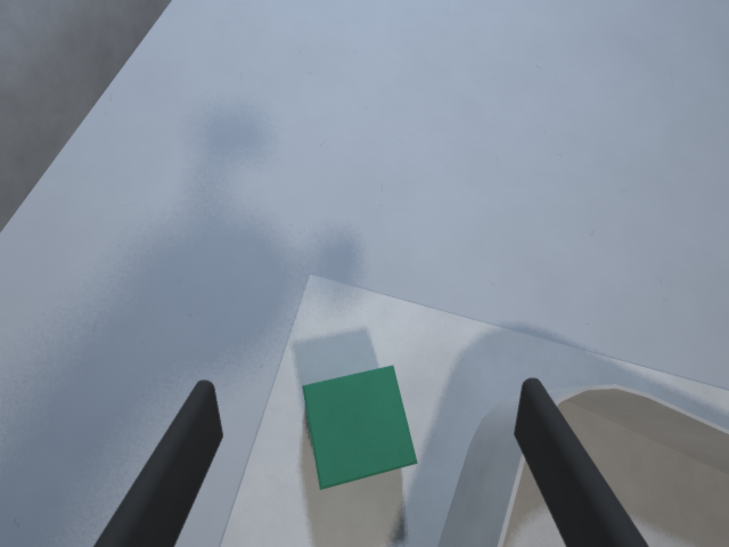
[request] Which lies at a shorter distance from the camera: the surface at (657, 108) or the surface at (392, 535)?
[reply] The surface at (392, 535).
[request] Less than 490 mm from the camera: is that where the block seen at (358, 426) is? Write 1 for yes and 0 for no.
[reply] 1
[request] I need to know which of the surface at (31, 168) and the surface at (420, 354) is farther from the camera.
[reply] The surface at (31, 168).
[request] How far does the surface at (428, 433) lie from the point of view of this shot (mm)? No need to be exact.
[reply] 250 mm.
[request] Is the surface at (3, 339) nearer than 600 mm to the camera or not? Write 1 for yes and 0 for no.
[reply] 1
